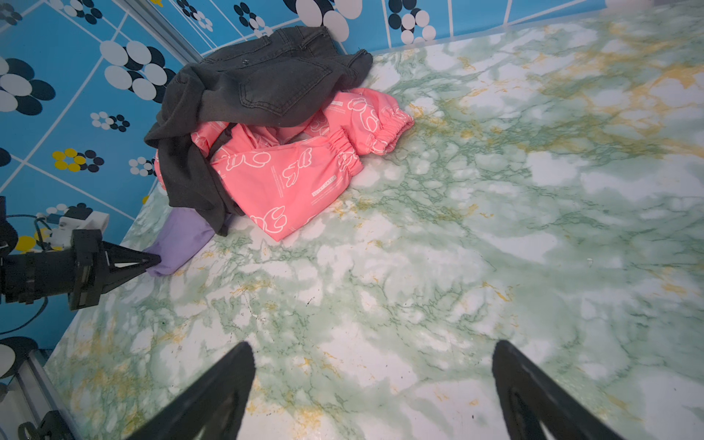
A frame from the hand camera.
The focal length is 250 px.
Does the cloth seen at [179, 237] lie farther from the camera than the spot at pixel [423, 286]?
Yes.

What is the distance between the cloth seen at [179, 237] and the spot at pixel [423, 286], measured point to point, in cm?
44.5 cm.

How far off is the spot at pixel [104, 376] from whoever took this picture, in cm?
38.4 cm.

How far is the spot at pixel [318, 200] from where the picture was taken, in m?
0.339 m.

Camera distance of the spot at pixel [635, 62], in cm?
27.3 cm.

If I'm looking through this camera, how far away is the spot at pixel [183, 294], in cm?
39.0 cm.

